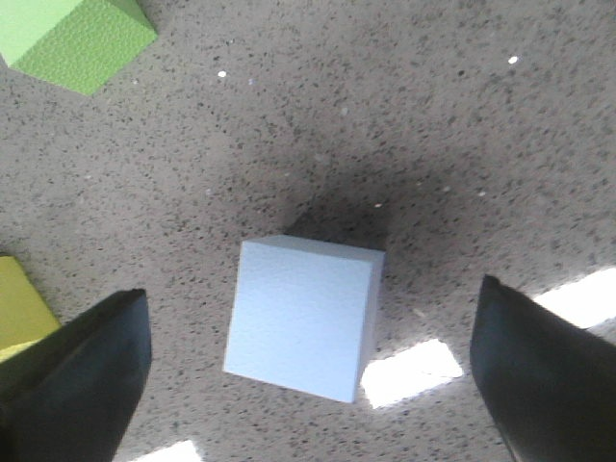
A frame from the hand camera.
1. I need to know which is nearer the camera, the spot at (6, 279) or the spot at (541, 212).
the spot at (541, 212)
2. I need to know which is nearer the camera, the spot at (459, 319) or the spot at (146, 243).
the spot at (459, 319)
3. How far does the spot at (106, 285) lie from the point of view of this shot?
29.8 centimeters
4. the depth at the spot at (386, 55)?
26.0 centimeters
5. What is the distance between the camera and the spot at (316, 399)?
26.4 centimeters
